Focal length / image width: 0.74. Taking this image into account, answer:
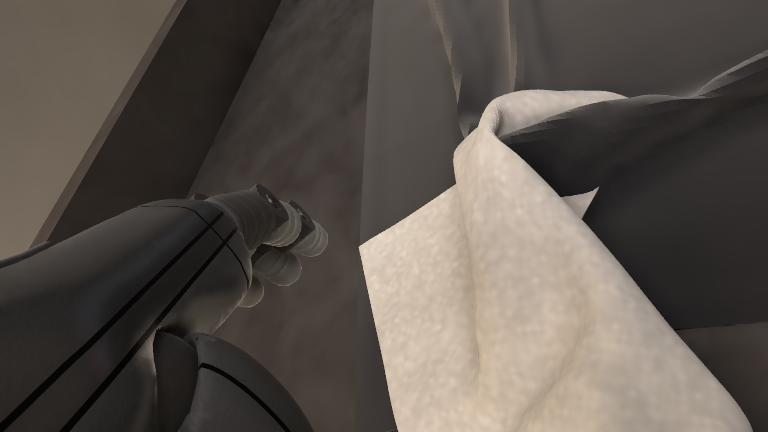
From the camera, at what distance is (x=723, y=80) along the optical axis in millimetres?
212

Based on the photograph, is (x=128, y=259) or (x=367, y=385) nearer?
(x=128, y=259)

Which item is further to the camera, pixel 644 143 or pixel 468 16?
pixel 468 16

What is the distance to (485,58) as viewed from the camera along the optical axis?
13.07 inches

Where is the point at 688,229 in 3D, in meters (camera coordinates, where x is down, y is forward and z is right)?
(0.005, 0.211, 0.112)

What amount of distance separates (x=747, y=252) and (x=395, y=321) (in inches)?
5.81

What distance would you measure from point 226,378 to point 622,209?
19.6 cm

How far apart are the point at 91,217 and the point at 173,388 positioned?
417mm

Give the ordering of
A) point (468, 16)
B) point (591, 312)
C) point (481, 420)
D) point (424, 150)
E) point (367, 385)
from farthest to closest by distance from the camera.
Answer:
1. point (468, 16)
2. point (424, 150)
3. point (367, 385)
4. point (481, 420)
5. point (591, 312)

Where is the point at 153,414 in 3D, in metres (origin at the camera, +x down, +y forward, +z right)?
(0.023, 0.066, -0.026)

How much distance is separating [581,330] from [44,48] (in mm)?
731

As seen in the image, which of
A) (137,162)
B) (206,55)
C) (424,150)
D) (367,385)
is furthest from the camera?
(206,55)

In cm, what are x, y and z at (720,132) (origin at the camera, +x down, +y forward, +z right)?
(-3.2, 22.0, 12.9)

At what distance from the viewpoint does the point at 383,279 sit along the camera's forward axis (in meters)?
0.294

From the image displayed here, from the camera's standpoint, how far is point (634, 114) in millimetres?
222

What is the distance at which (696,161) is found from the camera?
22.2cm

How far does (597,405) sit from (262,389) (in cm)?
12.7

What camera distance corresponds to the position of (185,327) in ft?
0.273

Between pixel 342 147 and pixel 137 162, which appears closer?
pixel 342 147

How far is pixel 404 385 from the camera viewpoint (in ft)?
0.826

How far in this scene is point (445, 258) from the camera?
276 mm

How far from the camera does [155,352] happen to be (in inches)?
2.87

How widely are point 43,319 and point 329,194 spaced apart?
307 mm
